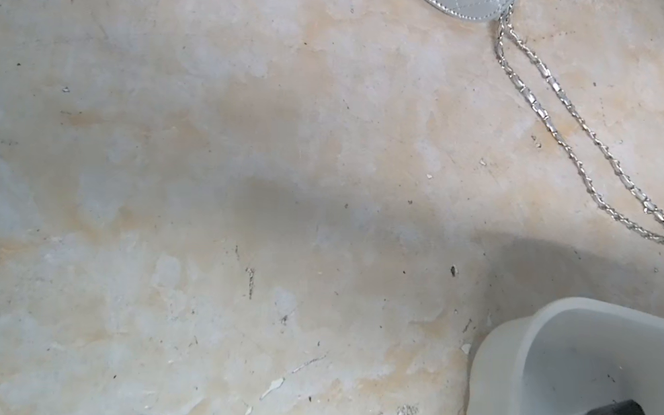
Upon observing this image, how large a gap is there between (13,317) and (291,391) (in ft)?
0.46

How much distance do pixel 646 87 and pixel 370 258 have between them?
30.6 centimetres

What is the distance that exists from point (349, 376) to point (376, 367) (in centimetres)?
1.7

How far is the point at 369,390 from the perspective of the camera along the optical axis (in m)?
0.27

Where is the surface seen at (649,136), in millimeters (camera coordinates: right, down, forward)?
(279, -58, 359)

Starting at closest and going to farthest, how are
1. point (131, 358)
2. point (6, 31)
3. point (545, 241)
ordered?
point (131, 358), point (6, 31), point (545, 241)

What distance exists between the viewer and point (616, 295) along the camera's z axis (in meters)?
0.32

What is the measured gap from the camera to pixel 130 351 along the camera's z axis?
248mm

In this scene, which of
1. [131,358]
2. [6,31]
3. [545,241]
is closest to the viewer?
[131,358]

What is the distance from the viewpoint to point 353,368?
0.877 ft

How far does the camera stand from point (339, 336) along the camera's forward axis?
0.884 feet

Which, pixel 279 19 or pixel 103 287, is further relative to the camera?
pixel 279 19

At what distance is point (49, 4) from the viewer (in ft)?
0.91

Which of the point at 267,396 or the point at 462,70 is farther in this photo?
the point at 462,70

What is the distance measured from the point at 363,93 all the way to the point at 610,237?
0.22 m

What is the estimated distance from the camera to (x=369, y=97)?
0.31 meters

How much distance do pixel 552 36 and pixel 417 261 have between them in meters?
0.23

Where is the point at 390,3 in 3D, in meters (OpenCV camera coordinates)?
(0.046, -0.145, 0.330)

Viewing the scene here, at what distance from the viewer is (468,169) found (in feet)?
1.03

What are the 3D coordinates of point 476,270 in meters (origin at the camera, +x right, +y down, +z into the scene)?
(0.098, 0.040, 0.296)

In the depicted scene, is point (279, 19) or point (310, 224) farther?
point (279, 19)

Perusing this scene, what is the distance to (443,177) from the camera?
0.31 meters

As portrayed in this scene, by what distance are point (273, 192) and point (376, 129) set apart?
8.0 cm
